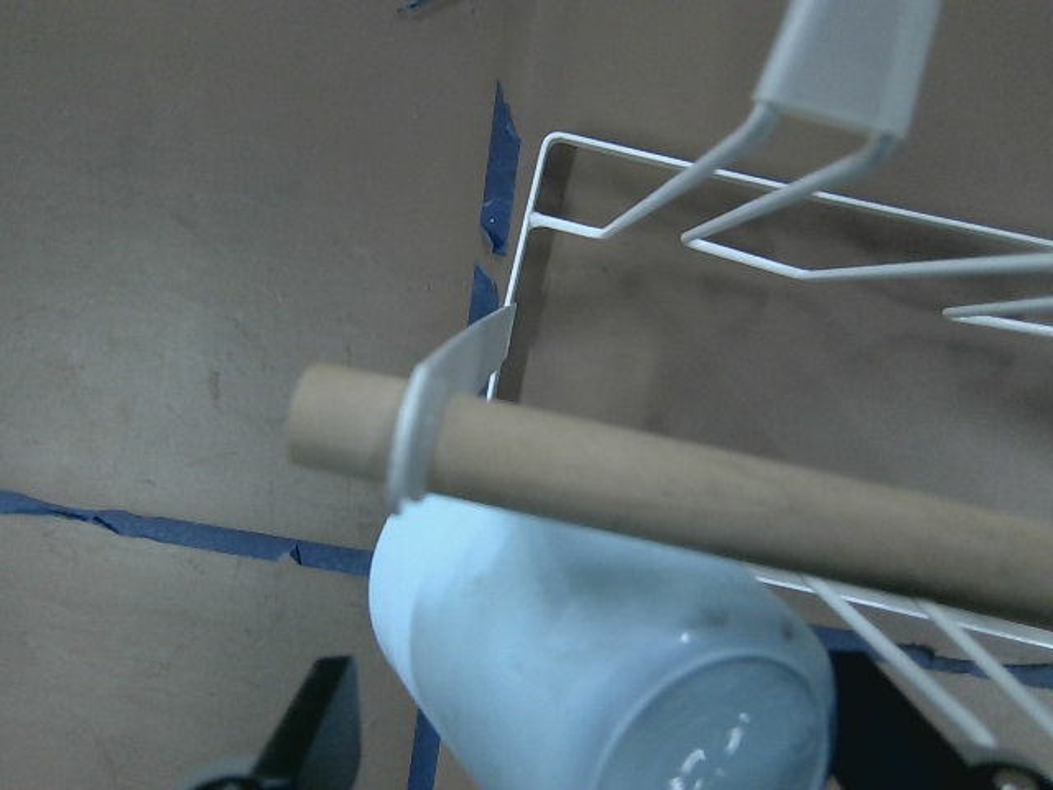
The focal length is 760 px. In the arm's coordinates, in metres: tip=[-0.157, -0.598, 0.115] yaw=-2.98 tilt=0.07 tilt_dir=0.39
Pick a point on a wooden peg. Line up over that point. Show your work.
Wooden peg: pixel (741, 494)
Where the gripper would land: (586, 522)
Error right in the picture ≈ 0.018 m
Error up in the picture ≈ 0.055 m
Picture right, in the arm's axes = (cos(yaw), sin(yaw)) = (cos(-2.98), sin(-2.98)) = (-0.987, -0.161)
Picture up, in the arm's axes = (-sin(yaw), cos(yaw)) = (0.161, -0.987)
Move = error right · picture right + error up · picture up = 0.018 · (-0.987, -0.161) + 0.055 · (0.161, -0.987) = (-0.009, -0.057) m
Goal = tip + move = (-0.157, -0.598) + (-0.009, -0.057) = (-0.166, -0.655) m
Distance to move = √((-0.009)² + (-0.057)²) = 0.058 m
Lined up before the move (within 0.02 m)? 0.058 ≥ 0.02, so no
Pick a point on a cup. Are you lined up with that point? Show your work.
Cup: pixel (576, 659)
Where the gripper would land: (586, 522)
Error right in the picture ≈ -0.002 m
Error up in the picture ≈ 0.020 m, after correcting for the viewing angle (in raw pixels, the point is below the landing spot)
Picture right, in the arm's axes = (cos(yaw), sin(yaw)) = (cos(-2.98), sin(-2.98)) = (-0.987, -0.161)
Picture up, in the arm's axes = (-sin(yaw), cos(yaw)) = (0.161, -0.987)
Move = error right · picture right + error up · picture up = -0.002 · (-0.987, -0.161) + 0.020 · (0.161, -0.987) = (0.005, -0.019) m
Goal = tip + move = (-0.157, -0.598) + (0.005, -0.019) = (-0.152, -0.617) m
Distance to move = √(0.005² + (-0.019)²) = 0.01965 m
Lined up (within 0.02 m)? 0.01965 < 0.02, so yes
